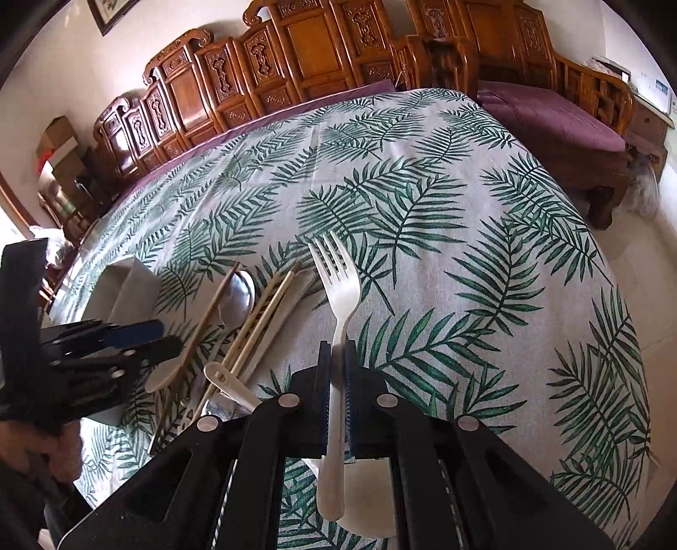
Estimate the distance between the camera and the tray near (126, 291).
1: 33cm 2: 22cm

2: 22cm

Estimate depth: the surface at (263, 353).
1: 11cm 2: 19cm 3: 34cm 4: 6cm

2: 19cm

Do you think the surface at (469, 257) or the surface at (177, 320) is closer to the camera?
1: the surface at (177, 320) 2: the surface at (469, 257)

2: the surface at (469, 257)

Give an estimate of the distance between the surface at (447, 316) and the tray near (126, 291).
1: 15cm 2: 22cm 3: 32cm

3: 32cm

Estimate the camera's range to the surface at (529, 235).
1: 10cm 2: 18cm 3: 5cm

2: 18cm

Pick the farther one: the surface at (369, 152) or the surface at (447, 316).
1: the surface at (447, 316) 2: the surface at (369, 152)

2: the surface at (369, 152)

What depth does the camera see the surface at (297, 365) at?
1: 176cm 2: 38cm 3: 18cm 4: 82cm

3: 18cm

